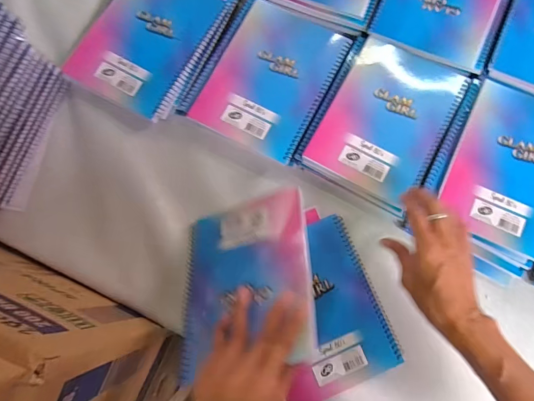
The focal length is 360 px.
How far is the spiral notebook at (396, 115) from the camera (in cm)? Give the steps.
Edges: (419, 56), (350, 189)
True size: about 19.5 cm
Apparent size = sqrt((419 - 350)^2 + (189 - 56)^2) = 150 px
Depth = focal length * true size / apparent size = 360 * 19.5 / 150 = 46.8 cm
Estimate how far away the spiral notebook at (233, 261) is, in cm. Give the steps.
Edges: (291, 187), (291, 363)
True size: about 19.0 cm
Apparent size = 363 - 187 = 176 px
Depth = focal length * true size / apparent size = 360 * 19.0 / 176 = 38.9 cm
